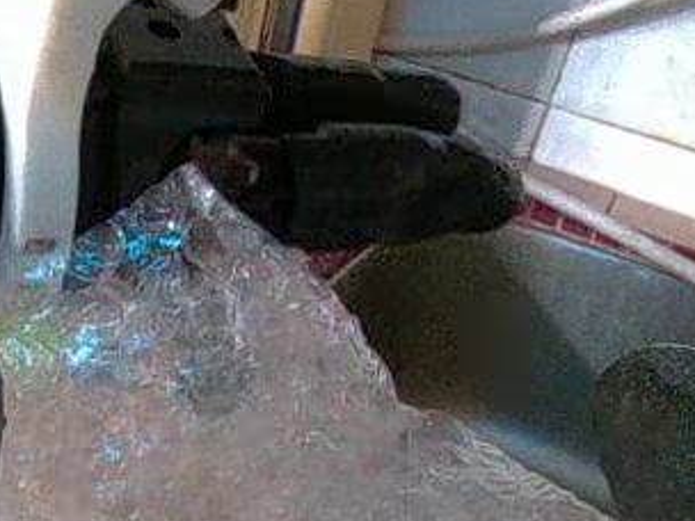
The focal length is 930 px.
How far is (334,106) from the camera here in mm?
198

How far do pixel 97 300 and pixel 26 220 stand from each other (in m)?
0.019

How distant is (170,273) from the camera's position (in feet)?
0.494

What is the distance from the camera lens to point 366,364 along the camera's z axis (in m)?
0.171

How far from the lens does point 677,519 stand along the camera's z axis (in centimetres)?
8.7

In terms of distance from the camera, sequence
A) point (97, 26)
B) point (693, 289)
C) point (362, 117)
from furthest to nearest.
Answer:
point (693, 289), point (362, 117), point (97, 26)

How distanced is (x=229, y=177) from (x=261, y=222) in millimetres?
12

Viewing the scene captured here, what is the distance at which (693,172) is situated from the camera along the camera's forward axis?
56.2 cm

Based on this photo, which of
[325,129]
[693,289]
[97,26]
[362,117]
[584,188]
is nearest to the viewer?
[97,26]

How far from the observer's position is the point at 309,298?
0.163 m

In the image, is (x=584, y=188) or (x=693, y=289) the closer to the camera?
(x=693, y=289)

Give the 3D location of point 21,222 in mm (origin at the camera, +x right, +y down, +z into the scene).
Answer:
(-49, -6, 133)

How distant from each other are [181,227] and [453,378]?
397mm

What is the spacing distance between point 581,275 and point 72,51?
41.3cm

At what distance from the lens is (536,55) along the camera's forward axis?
1.881 ft

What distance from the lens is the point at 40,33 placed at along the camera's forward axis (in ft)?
0.417

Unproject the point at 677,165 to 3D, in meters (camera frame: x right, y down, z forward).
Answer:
(0.189, -0.054, 0.564)

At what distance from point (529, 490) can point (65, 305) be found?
10.1 cm

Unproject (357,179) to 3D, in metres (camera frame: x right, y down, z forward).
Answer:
(0.001, -0.015, 0.174)

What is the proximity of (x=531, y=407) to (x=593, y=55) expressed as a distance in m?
0.208

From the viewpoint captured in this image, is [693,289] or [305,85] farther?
[693,289]

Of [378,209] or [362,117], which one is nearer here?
[378,209]

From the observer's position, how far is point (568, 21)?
1.811 ft
